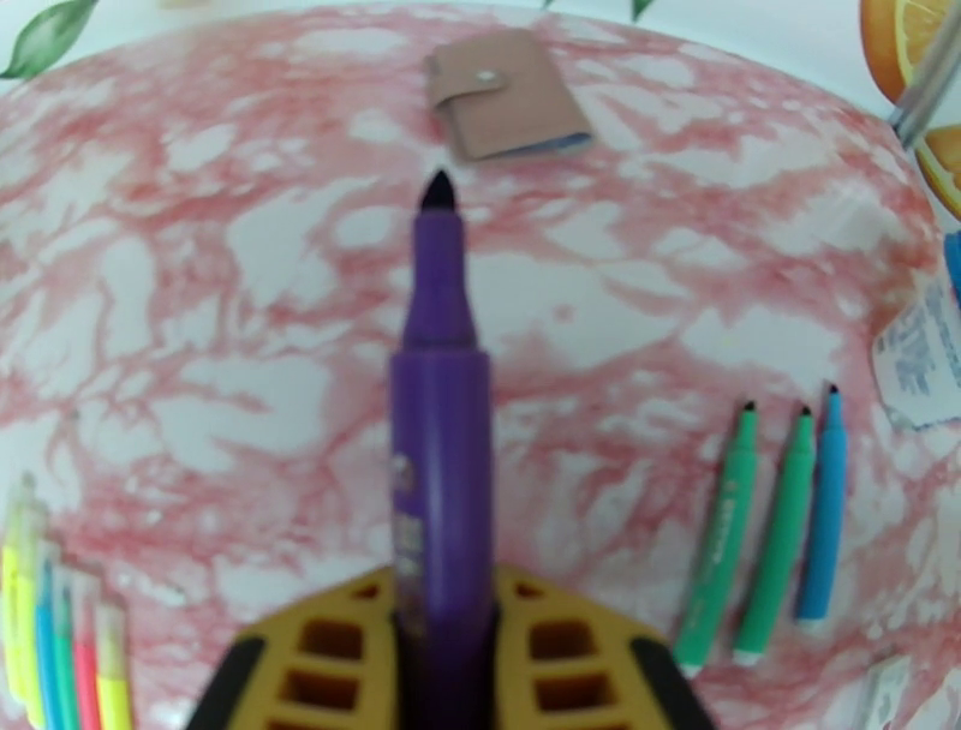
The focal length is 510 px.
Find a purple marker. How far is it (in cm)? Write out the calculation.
Location: (439, 369)
Edge pixels: (392, 452), (490, 450)
Size in pixels = sqrt((490 - 392)^2 + (452 - 450)^2) = 98 px
Actual size: about 1.3 cm
Depth = focal length * actual size / size in pixels = 510 * 1.3 / 98 = 6.8 cm
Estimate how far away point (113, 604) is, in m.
0.163
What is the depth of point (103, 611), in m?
0.158
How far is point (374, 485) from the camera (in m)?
0.191
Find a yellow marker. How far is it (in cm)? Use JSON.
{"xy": [112, 620], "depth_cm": 15.7}
